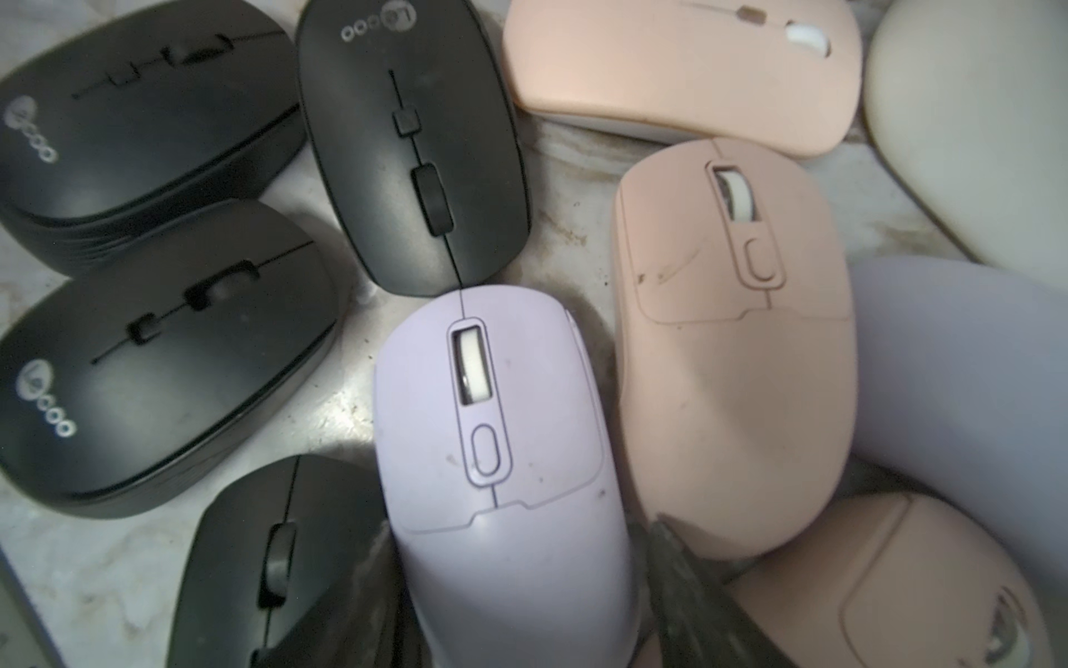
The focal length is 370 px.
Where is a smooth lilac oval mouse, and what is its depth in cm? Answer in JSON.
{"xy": [491, 437], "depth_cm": 8.5}
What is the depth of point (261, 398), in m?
0.101
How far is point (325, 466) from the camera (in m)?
0.106
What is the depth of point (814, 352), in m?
0.085
